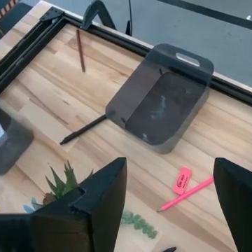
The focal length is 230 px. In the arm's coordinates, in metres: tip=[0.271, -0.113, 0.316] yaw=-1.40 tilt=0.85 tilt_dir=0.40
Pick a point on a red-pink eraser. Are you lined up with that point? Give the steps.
Red-pink eraser: at (183, 180)
Where the gripper would land if it went straight down: (205, 220)
Error right in the picture: about -0.034 m
Error up in the picture: about 0.071 m
Picture right, in the arm's axes = (cos(yaw), sin(yaw)) = (cos(-1.40), sin(-1.40)) = (0.170, -0.985)
Picture up, in the arm's axes = (-sin(yaw), cos(yaw)) = (0.985, 0.170)
Move = error right * picture right + error up * picture up = -0.034 * (0.170, -0.985) + 0.071 * (0.985, 0.170) = (0.064, 0.046) m
Target = tip + move = (0.271, -0.113) + (0.064, 0.046) = (0.335, -0.067) m
Distance to move = sqrt(0.064^2 + 0.046^2) = 0.079 m
Lined up (within 0.02 m)? 0.079 >= 0.02, so no
